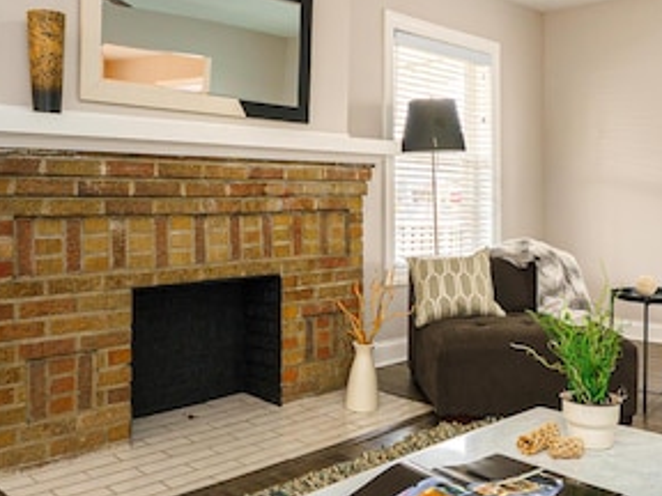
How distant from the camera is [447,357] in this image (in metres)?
3.39

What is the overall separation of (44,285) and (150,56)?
1.03m

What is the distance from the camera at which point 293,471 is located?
283 centimetres

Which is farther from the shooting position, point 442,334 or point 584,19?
point 584,19

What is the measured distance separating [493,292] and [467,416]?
823mm

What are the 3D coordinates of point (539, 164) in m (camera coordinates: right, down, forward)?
(1.64, -0.67, 5.78)

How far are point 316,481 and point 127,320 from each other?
1.02m

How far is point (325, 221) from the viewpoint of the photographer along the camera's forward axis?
386cm

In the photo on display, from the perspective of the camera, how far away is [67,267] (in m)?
2.89

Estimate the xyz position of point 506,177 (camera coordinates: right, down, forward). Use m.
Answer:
(1.31, -0.53, 5.47)

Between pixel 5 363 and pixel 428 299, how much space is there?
6.37ft

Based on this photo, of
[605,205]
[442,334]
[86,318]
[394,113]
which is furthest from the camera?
[605,205]

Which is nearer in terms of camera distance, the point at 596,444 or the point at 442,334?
the point at 596,444

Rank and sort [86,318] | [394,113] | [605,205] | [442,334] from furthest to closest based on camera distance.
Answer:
[605,205] > [394,113] > [442,334] > [86,318]

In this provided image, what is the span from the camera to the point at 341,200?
3922mm

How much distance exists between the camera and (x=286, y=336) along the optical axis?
3680mm

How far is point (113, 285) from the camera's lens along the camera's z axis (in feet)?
9.94

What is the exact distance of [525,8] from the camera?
5.55 meters

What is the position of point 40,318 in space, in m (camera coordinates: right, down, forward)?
(-1.07, 0.25, 2.83)

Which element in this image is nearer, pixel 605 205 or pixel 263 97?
pixel 263 97

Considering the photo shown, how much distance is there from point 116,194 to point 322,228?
1193 millimetres

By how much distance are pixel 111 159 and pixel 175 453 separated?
3.90 feet

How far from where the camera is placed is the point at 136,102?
3.07 meters
